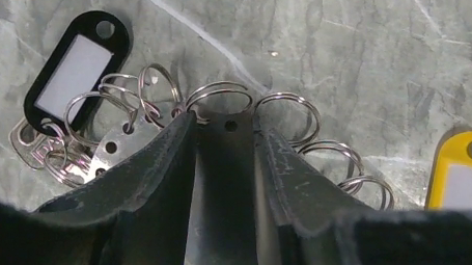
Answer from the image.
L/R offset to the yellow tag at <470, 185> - Right: 8.3 centimetres
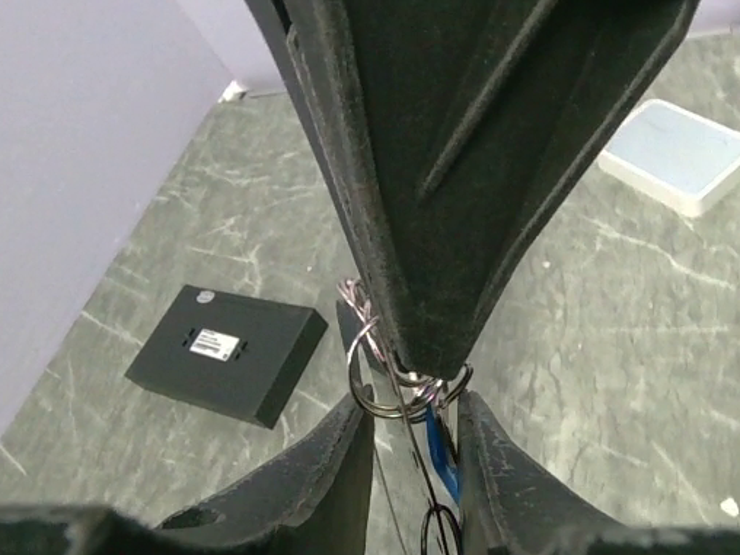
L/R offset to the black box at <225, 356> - Left: 17.7 centimetres
